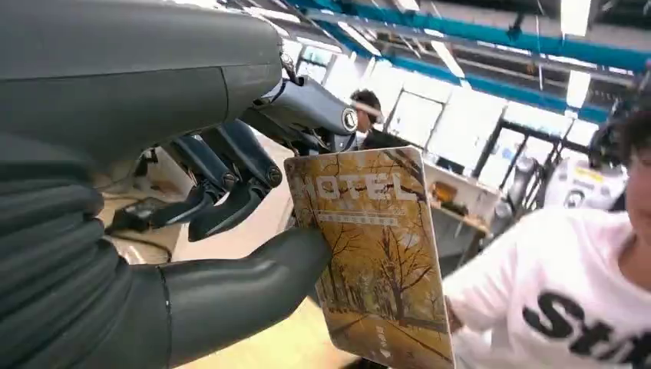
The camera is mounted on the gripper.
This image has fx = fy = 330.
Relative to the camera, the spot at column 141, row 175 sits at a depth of 80 cm.
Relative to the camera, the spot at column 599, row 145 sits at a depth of 141 cm.
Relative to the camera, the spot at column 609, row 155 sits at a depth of 137 cm.
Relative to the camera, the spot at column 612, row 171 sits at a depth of 135 cm.
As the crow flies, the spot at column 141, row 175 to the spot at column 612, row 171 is 172 cm.
